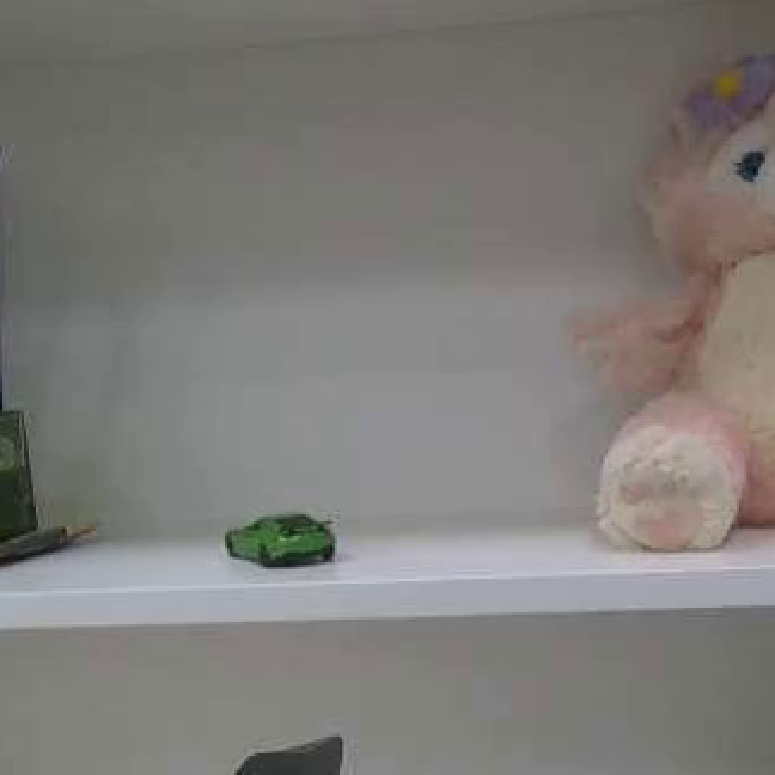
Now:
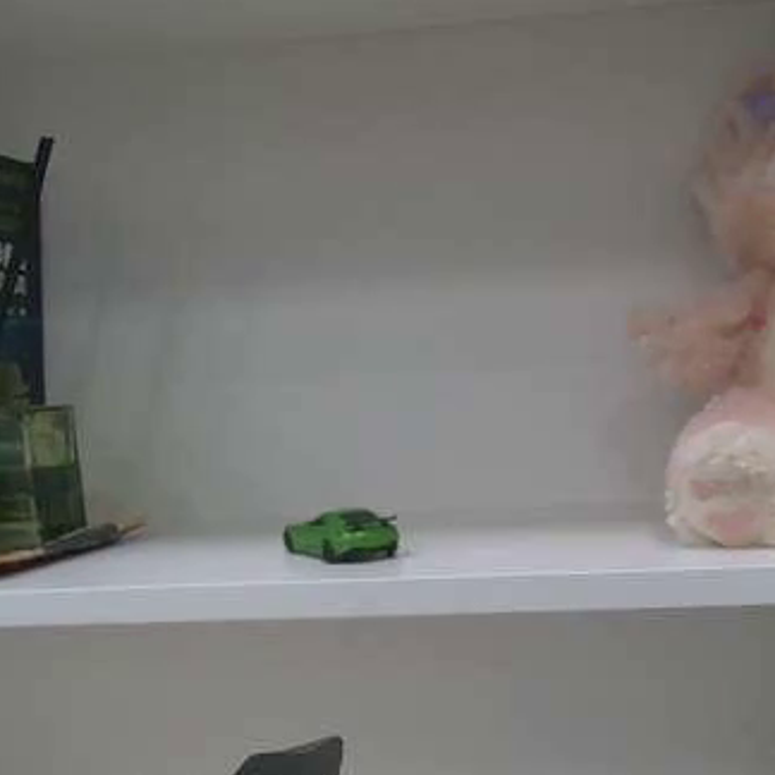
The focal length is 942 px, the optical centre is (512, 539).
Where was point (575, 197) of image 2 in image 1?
[523, 202]
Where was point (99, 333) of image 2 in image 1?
[55, 338]
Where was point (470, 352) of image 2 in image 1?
[421, 356]
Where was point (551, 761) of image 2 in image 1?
[506, 763]
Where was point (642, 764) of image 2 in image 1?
[596, 765]
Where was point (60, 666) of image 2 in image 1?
[20, 668]
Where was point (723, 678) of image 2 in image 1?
[675, 679]
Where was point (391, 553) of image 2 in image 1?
[327, 557]
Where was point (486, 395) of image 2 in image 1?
[438, 399]
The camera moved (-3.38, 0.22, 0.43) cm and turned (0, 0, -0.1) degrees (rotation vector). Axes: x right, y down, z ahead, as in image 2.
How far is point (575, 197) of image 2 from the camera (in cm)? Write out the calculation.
In image 1: (523, 202)
Lens distortion: small
With the camera's turn undone = (523, 202) rotated by (0, 0, 0.1) degrees = (524, 202)
Parallax in x = 524 − 575 = -51 px
Pixels from centre = 524 − 512 = 12 px
Depth = (focal length × move right − pixels from centre × move ahead) / parallax = (942 × (-3.38) − 12 × 0.43) / (-51) = (-3183.96 − 5.16) / (-51) = -3189.12 / (-51) = 62.5 cm
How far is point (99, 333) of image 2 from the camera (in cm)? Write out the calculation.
In image 1: (55, 338)
Lens distortion: small
With the camera's turn undone = (55, 338) rotated by (0, 0, 0.1) degrees = (55, 337)
Parallax in x = 55 − 99 = -44 px
Pixels from centre = 55 − 512 = -457 px
Depth = (focal length × move right − pixels from centre × move ahead) / parallax = (942 × (-3.38) − (-457) × 0.43) / (-44) = (-3183.96 − (-196.51)) / (-44) = -2987.45 / (-44) = 67.9 cm
